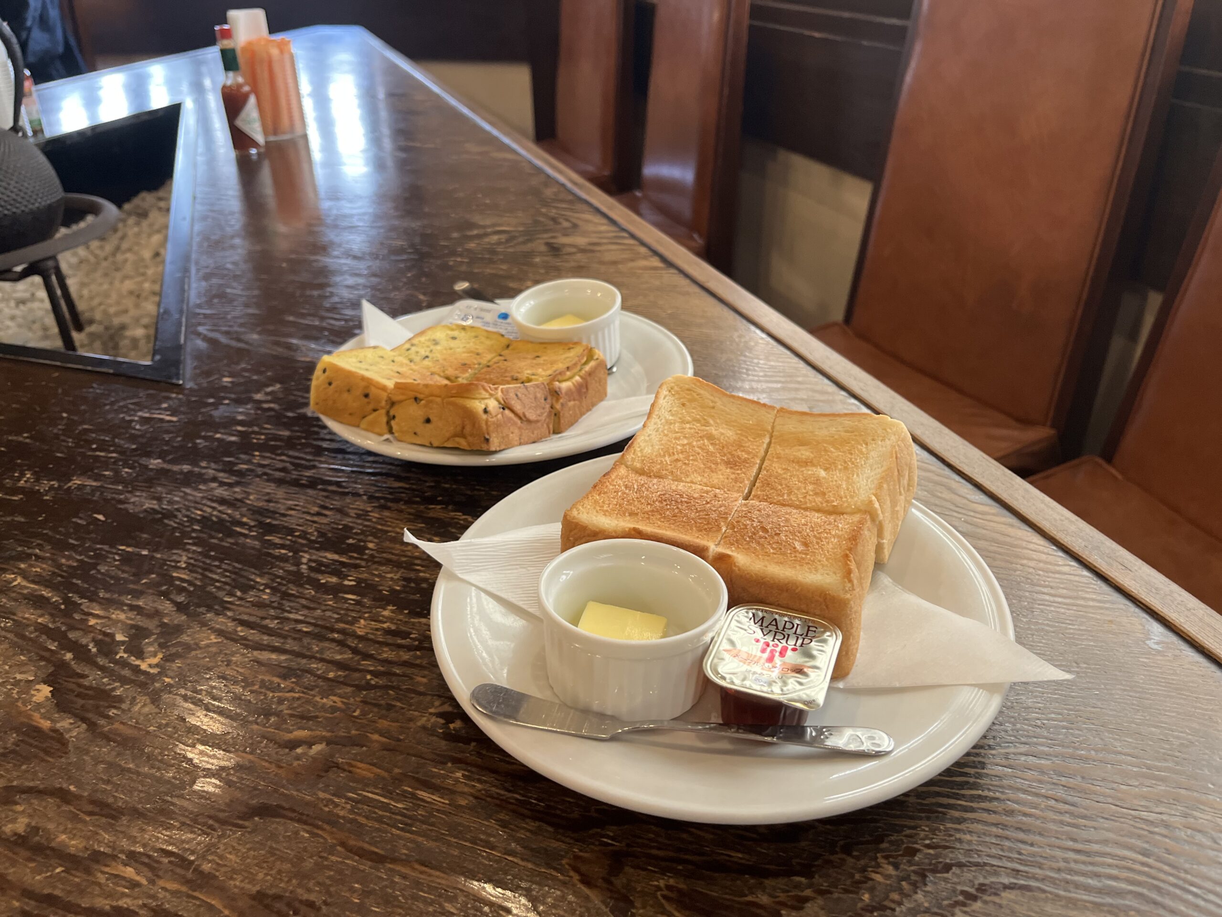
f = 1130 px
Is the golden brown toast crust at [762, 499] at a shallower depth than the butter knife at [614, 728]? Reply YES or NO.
NO
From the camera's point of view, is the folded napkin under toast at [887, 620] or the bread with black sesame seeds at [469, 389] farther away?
the bread with black sesame seeds
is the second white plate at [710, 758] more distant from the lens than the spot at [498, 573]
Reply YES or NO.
NO
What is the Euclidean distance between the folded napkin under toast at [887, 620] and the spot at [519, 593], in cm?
approx. 13.9 centimeters
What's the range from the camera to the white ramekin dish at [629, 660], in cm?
approx. 36.6 centimeters
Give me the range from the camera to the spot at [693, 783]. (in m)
approx. 0.355 meters
